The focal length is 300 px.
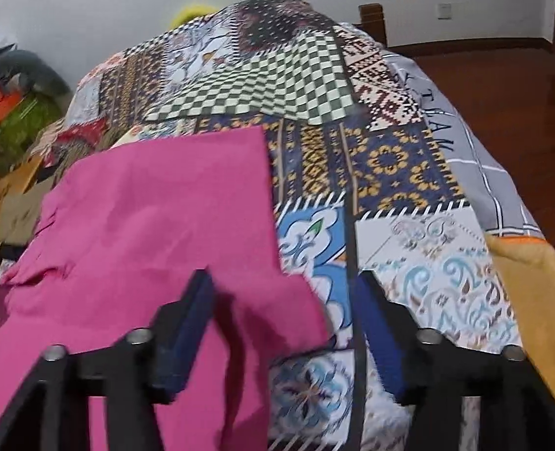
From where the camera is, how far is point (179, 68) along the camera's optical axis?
0.580m

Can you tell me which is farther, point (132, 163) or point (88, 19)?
point (88, 19)

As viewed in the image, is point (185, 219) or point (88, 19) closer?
point (185, 219)

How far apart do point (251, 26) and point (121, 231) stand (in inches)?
18.15

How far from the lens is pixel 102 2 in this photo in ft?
3.264

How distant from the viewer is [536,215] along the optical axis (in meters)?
0.717

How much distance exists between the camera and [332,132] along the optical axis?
33.0cm

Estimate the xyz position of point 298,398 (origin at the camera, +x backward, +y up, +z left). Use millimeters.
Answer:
(-164, -105, -12)

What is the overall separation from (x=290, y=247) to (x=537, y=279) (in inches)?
8.50

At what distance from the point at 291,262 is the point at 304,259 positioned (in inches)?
0.48

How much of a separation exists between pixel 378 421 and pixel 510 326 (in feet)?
0.311

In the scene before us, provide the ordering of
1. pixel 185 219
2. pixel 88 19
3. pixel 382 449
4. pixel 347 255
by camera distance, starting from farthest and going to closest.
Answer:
pixel 88 19 > pixel 185 219 > pixel 347 255 > pixel 382 449

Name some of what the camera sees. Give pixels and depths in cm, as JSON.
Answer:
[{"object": "bed", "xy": [388, 168], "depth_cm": 27.9}]

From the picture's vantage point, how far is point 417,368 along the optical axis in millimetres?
66

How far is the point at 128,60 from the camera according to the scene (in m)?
0.625

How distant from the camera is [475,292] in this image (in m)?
0.156

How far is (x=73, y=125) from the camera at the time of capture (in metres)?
0.583

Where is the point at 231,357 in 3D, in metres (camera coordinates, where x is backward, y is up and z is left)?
(-0.145, -0.068, 0.024)
